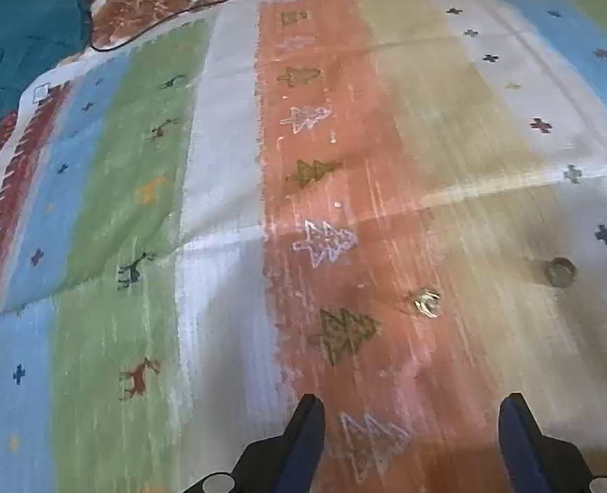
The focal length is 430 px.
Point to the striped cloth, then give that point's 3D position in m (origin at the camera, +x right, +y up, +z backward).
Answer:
(334, 133), at (0.023, 0.094, -0.350)

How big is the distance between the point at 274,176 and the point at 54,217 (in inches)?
9.25

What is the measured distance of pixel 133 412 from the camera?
0.815ft

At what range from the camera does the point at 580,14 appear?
432mm

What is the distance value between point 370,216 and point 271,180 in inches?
3.36

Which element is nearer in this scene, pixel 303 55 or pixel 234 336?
pixel 234 336

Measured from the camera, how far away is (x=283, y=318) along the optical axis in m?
0.264

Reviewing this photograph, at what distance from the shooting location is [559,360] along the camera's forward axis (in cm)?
21.0

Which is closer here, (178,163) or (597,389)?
(597,389)

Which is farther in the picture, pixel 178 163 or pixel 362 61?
pixel 362 61

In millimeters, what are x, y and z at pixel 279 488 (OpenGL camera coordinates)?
(-7, -48, -78)

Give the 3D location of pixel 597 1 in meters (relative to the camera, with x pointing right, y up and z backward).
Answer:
(0.399, 0.390, -0.455)

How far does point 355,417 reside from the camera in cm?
21.8

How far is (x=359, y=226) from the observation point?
292 millimetres

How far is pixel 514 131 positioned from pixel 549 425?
23.3 cm

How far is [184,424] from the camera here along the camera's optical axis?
236 mm

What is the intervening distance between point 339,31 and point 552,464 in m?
0.478

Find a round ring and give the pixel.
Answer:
(559,273)

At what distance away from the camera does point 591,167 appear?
0.278 metres
